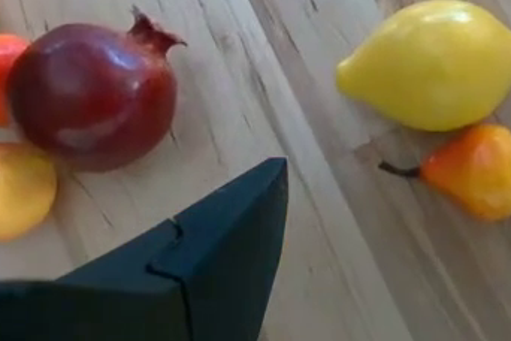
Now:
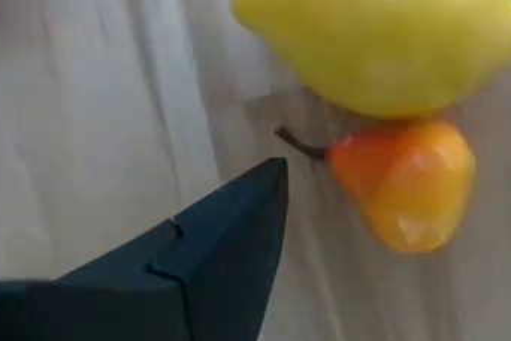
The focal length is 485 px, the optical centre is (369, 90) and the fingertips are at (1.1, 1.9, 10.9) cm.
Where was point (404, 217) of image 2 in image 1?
[486, 192]
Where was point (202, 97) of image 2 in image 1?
[324, 156]
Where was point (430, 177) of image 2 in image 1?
[494, 158]
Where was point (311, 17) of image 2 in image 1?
[392, 76]
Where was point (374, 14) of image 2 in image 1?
[431, 64]
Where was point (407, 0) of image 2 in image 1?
[448, 52]
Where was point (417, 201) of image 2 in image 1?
[491, 178]
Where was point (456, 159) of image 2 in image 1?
[507, 141]
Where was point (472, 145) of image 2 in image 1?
out of view
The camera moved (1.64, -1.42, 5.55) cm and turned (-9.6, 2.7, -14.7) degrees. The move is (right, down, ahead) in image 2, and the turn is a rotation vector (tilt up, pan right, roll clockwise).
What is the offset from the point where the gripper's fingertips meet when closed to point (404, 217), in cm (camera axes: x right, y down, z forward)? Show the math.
In image 1: (486, 192)
Lens distortion: small
With the camera's turn undone = (486, 192) rotated by (9.6, -2.7, 14.7) degrees = (441, 132)
Parallax in y = 132 - 217 = -85 px
Pixels from centre = 132 - 90 = 42 px
Depth = (focal length · move down - pixels from centre · move ahead) / parallax = (485 · (-1.42) - 42 · 5.55) / (-85) = (-688.7 - 233.1) / (-85) = -921.8 / (-85) = 10.8 cm
Right of the camera = (x - centre x) · depth / focal length = (404 - 369) · 10.8 / 485 = 0.8 cm
Down from the camera = (y - centre y) · depth / focal length = (217 - 90) · 10.8 / 485 = 2.8 cm
Offset = (right, down, depth) - fingertips = (0.8, 2.8, 10.8) - (1.1, 1.9, 10.9) = (-0.3, 0.9, -0.1) cm
Would the fingertips close on that exact spot? yes
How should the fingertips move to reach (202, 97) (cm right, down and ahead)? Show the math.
In image 1: (324, 156)
Lens distortion: small
With the camera's turn undone = (324, 156) rotated by (9.6, -2.7, 14.7) degrees = (296, 59)
Parallax in x = 296 - 202 = 94 px
Pixels from centre = 296 - 369 = -73 px
Depth = (focal length · move right - pixels from centre · move ahead) / parallax = (485 · 1.64 - (-73) · 5.55) / 94 = (795.4 - (-405.15)) / 94 = 1200.55 / 94 = 12.8 cm
Right of the camera = (x - centre x) · depth / focal length = (202 - 369) · 12.8 / 485 = -4.4 cm
Down from the camera = (y - centre y) · depth / focal length = (97 - 90) · 12.8 / 485 = 0.2 cm
Offset = (right, down, depth) - fingertips = (-4.4, 0.2, 12.8) - (1.1, 1.9, 10.9) = (-5.5, -1.7, 1.9) cm
Would the fingertips close on that exact spot? no
